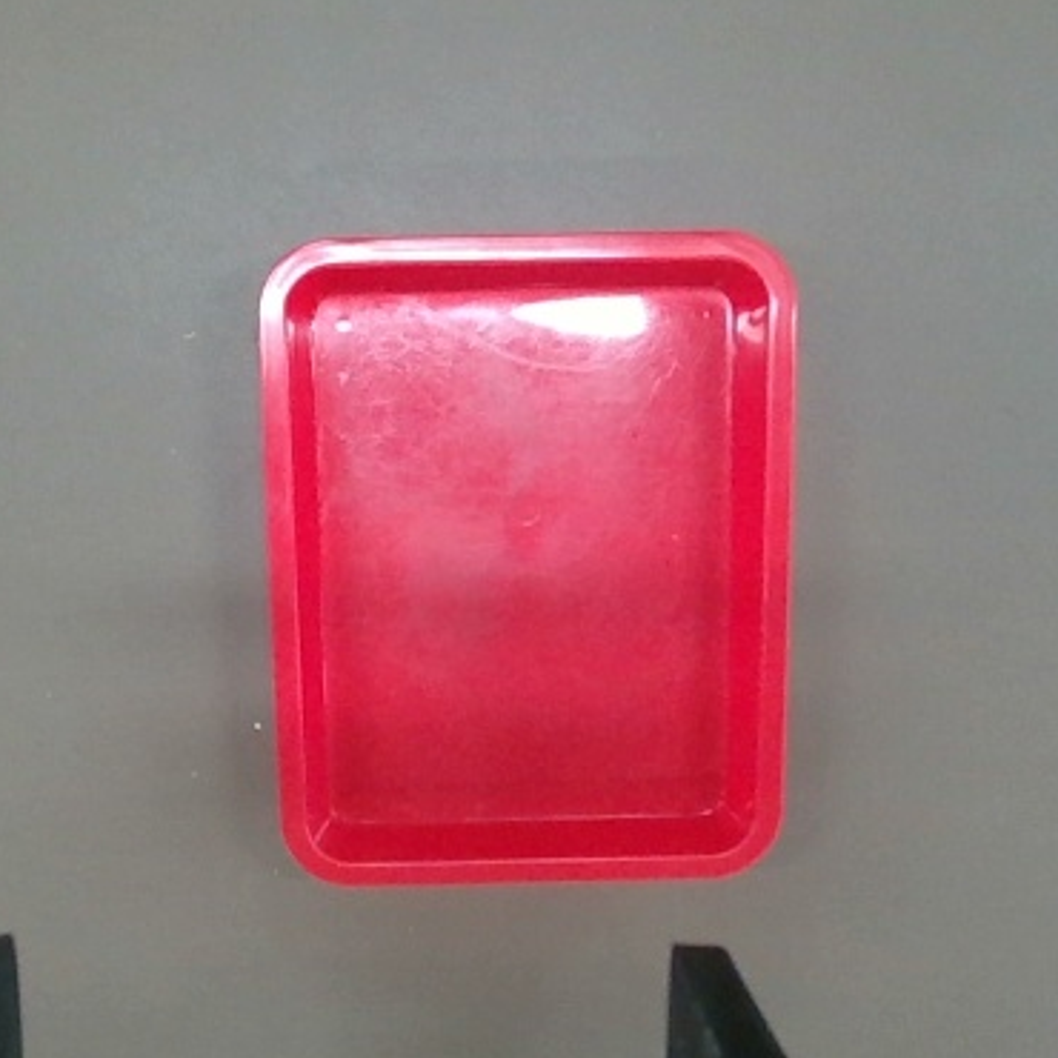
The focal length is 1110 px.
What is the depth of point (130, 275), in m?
0.57
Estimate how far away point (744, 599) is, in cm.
57.8
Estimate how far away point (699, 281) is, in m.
0.56
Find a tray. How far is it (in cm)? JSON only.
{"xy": [521, 564], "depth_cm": 58.9}
